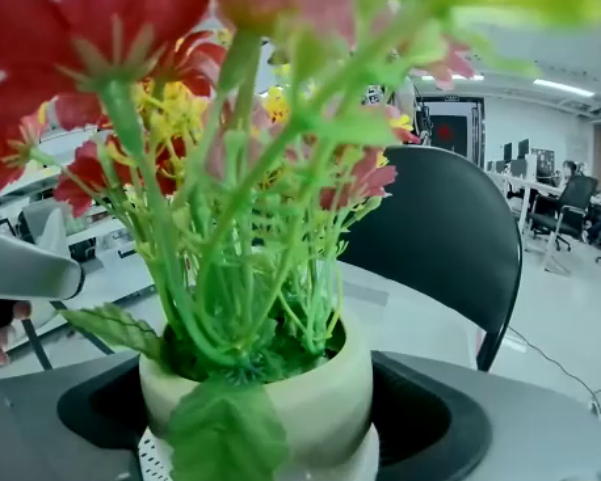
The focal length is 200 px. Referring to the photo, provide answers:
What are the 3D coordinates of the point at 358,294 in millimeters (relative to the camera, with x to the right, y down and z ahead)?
(71, 63, 235)

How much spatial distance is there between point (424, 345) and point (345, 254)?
0.515 feet

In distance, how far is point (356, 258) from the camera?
0.286 meters

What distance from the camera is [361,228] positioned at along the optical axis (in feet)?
0.928

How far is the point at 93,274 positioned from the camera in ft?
3.227

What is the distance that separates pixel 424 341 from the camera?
0.203 meters

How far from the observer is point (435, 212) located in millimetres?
227

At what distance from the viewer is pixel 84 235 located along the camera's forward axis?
0.697m

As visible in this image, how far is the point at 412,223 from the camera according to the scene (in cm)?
24.2

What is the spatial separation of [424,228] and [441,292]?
7.7 centimetres

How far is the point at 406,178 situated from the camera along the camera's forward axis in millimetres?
254

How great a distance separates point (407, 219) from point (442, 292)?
0.319 ft

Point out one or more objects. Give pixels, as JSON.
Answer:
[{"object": "flower pot", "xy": [280, 406]}]

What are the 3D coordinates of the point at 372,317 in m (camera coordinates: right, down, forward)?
(0.089, 0.092, 0.231)
